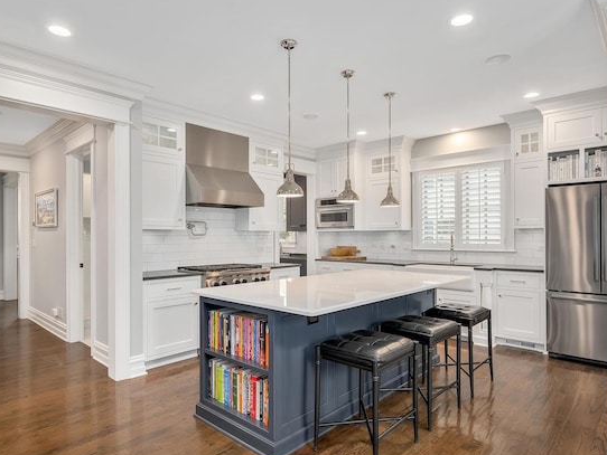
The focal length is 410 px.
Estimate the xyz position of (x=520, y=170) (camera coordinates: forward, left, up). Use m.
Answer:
(4.79, -2.49, 0.66)

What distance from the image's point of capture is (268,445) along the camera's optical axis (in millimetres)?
2345

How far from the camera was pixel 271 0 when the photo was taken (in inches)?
95.5

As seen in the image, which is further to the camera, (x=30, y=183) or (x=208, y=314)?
(x=30, y=183)

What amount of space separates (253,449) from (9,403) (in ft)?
6.75

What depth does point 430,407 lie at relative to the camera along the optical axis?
2647mm

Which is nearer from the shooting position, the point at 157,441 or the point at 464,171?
the point at 157,441

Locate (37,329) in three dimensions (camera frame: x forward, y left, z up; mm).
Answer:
(5400, 3583, -1372)

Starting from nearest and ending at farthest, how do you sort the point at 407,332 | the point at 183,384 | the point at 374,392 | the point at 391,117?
the point at 374,392, the point at 407,332, the point at 183,384, the point at 391,117

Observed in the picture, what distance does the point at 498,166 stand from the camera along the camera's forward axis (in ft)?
17.0

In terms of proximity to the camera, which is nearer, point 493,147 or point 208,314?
point 208,314

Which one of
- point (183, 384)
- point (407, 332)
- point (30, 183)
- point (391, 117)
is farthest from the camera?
point (30, 183)

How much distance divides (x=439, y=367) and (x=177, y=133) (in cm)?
360

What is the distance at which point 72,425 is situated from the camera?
8.88 ft

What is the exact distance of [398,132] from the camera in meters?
5.51

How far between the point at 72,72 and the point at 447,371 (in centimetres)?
410

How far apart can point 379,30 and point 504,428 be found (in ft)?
9.12

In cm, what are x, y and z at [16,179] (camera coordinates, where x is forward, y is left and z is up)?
(729, 520, 87)

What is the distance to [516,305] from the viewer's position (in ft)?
14.9

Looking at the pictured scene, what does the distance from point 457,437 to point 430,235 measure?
11.6 ft

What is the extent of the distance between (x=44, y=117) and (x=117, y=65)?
1875 millimetres

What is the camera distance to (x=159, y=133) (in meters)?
4.29

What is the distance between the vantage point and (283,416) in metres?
2.41
